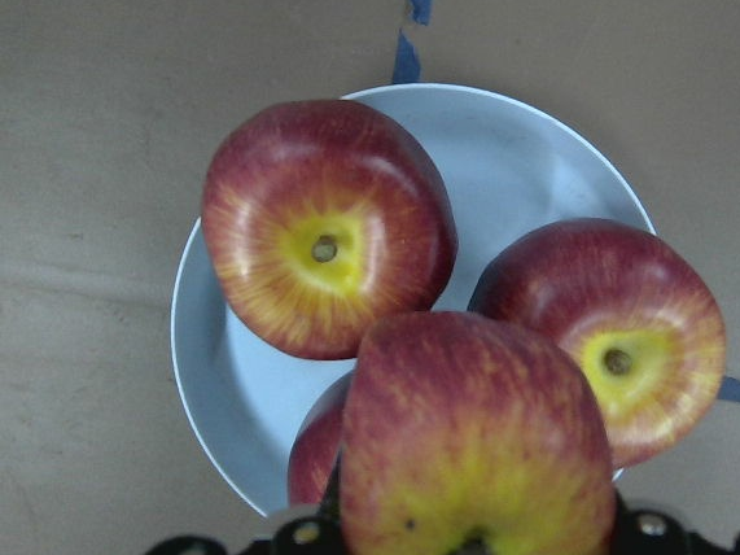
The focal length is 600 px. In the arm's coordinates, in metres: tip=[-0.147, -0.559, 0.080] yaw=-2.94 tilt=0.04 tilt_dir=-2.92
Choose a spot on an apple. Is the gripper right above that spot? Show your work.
Apple: pixel (329, 224)
Going straight down, the gripper lands at: (440, 376)
Offset right in the image ~ -0.033 m
Offset up in the image ~ 0.066 m
Image right, in the arm's axes = (cos(yaw), sin(yaw)) = (cos(-2.94), sin(-2.94)) = (-0.980, -0.200)
Image up, in the arm's axes = (-sin(yaw), cos(yaw)) = (0.200, -0.980)
Move = offset right * image right + offset up * image up = -0.033 * (-0.980, -0.200) + 0.066 * (0.200, -0.980) = (0.046, -0.058) m
Goal = tip + move = (-0.147, -0.559) + (0.046, -0.058) = (-0.101, -0.617) m
Length of the move = sqrt(0.046**2 + (-0.058)**2) = 0.074 m
Lined up (within 0.02 m)? 0.074 >= 0.02, so no
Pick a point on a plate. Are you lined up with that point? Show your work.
Plate: pixel (516, 169)
Going straight down, the gripper lands at: (440, 376)
Offset right in the image ~ 0.029 m
Offset up in the image ~ 0.082 m
Image right, in the arm's axes = (cos(yaw), sin(yaw)) = (cos(-2.94), sin(-2.94)) = (-0.980, -0.200)
Image up, in the arm's axes = (-sin(yaw), cos(yaw)) = (0.200, -0.980)
Move = offset right * image right + offset up * image up = 0.029 * (-0.980, -0.200) + 0.082 * (0.200, -0.980) = (-0.012, -0.086) m
Goal = tip + move = (-0.147, -0.559) + (-0.012, -0.086) = (-0.159, -0.645) m
Length of the move = sqrt((-0.012)**2 + (-0.086)**2) = 0.087 m
Lined up (within 0.02 m)? 0.087 >= 0.02, so no
